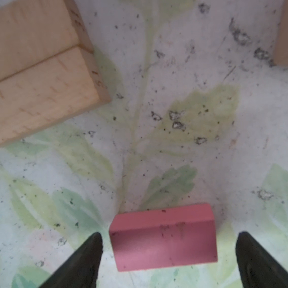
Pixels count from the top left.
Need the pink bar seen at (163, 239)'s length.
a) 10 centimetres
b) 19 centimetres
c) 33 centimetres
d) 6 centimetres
d
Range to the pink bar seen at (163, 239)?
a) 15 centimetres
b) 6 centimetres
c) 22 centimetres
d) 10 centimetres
d
